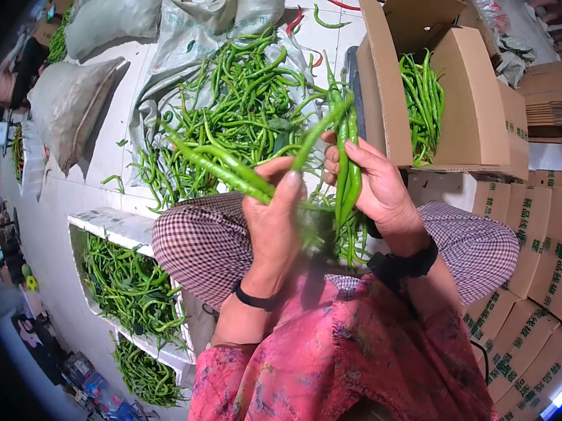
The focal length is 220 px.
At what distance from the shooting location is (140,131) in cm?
63.7

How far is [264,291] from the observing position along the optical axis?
0.279 m

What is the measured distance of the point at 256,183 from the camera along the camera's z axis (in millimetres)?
242

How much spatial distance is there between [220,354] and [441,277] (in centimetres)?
34.5

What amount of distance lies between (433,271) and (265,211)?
0.248 m

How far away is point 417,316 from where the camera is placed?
0.292m

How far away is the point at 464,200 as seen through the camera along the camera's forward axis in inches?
24.03

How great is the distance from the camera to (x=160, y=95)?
62.6 cm

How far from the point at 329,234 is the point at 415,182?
350 millimetres

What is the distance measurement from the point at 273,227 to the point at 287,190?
0.145 feet

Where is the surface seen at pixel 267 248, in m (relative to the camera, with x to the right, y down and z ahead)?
(-0.016, 0.045, 0.249)

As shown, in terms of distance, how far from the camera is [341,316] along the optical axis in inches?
10.29

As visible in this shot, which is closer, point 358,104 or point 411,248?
point 411,248

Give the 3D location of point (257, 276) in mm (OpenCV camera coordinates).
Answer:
(-31, 86, 271)

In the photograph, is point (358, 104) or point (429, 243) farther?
point (358, 104)

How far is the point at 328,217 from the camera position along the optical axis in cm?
67.9

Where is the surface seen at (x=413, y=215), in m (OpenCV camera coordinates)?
(0.169, 0.008, 0.241)

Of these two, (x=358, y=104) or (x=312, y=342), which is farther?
(x=358, y=104)

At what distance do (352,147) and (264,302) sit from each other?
24.2cm

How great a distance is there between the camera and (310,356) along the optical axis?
217mm

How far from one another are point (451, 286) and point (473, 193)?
2.135ft
